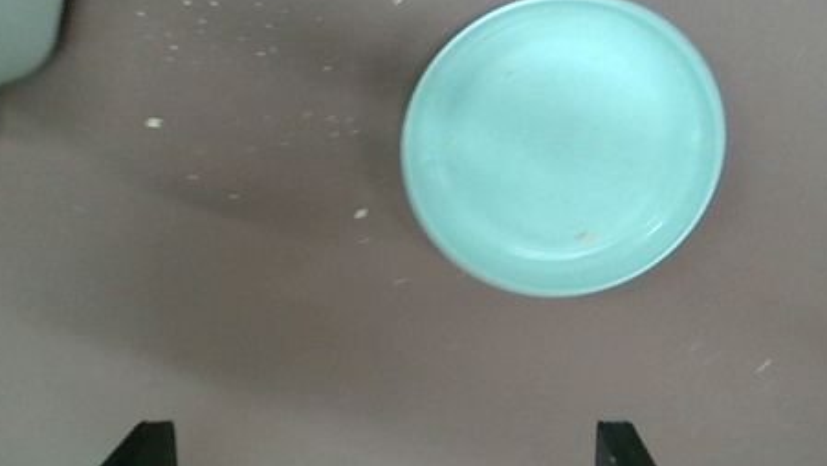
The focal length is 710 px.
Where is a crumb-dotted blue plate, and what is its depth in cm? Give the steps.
Pixel: (563, 127)
Edge pixels: (418, 217), (708, 72)
Span in the image = sqrt((708 - 418)**2 + (217 - 72)**2) = 324 px
Real span ~ 20.4 cm
Depth = focal length * real span / span in the image = 710 * 20.4 / 324 = 44.7 cm
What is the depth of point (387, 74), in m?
0.460
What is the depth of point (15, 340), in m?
0.544
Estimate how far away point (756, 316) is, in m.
0.506
